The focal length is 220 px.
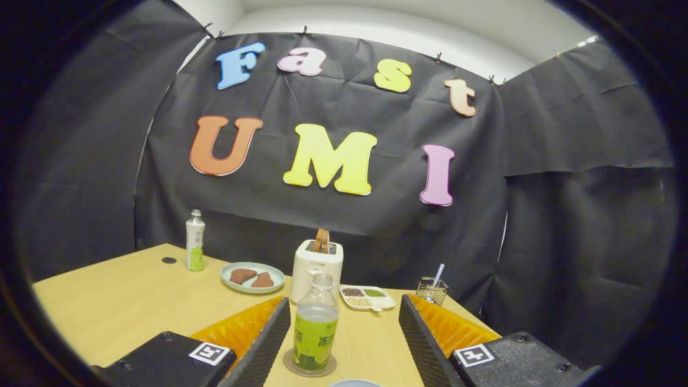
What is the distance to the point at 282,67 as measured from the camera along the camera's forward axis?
0.891 metres

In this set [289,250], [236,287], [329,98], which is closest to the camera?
[236,287]

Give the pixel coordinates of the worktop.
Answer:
[128, 304]

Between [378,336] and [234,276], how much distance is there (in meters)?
0.451

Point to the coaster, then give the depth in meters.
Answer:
(290,363), 0.257 meters

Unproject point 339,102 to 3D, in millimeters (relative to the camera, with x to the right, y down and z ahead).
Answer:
(-22, -463, 918)

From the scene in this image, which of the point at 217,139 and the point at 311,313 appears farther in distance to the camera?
the point at 217,139

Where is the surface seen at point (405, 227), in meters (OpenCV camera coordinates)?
(0.249, 0.157, 0.872)

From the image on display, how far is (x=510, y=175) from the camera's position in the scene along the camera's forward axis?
0.920 meters

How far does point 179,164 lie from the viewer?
0.752 metres

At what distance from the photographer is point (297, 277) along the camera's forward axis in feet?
1.668

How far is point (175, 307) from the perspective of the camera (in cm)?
31.6

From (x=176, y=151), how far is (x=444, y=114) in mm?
1264

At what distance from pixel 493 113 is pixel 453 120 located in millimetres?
347

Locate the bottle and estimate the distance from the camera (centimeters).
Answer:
[315,332], 23.6 centimeters

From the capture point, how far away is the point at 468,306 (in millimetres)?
882

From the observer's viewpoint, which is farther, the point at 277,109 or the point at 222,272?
the point at 277,109

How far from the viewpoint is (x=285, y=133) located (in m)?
0.863

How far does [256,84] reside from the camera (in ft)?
2.833

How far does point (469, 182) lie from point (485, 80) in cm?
88.7
